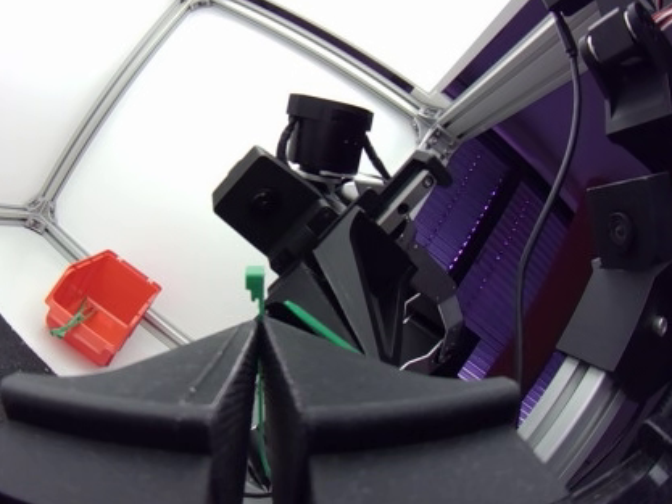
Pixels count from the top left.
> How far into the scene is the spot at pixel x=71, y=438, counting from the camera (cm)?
I'd estimate 3.2 cm.
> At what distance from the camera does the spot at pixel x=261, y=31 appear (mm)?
The camera is 777 mm from the spot at pixel x=261, y=31.
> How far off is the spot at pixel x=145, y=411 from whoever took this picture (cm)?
It's roughly 3.5 cm from the lens.
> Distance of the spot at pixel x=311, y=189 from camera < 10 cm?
no
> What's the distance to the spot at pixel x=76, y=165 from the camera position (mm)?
736 mm.
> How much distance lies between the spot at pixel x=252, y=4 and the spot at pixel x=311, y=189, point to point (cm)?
Looks like 81.5 cm.
